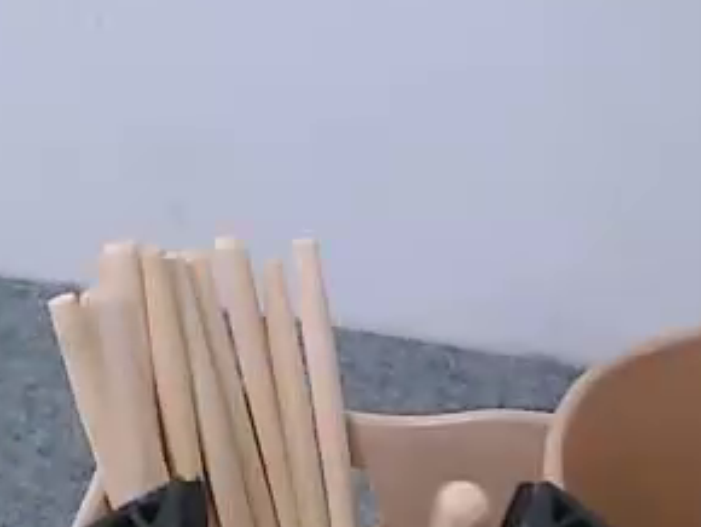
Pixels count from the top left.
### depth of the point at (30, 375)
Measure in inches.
roughly 17 inches

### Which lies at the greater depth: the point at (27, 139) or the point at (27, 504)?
the point at (27, 139)

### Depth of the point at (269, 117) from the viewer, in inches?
roughly 17 inches

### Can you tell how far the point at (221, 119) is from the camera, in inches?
roughly 17 inches

